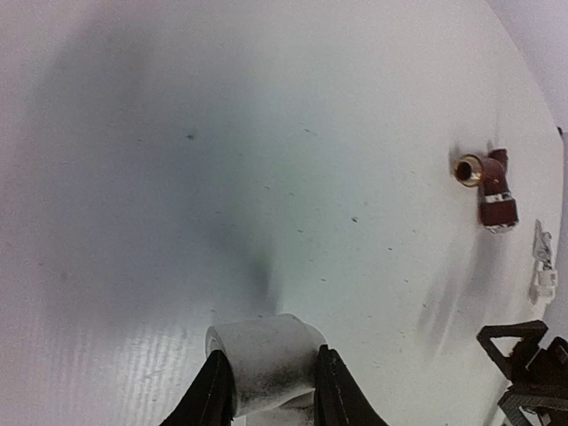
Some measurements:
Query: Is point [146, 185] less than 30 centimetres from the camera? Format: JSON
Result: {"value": true}
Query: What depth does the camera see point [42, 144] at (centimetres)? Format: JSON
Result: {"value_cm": 10}
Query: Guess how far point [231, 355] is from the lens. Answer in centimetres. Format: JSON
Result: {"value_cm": 8}
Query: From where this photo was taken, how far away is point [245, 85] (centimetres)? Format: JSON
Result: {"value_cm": 14}
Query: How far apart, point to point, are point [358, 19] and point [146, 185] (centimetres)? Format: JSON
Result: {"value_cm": 17}
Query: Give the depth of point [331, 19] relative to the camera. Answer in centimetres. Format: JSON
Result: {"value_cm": 17}
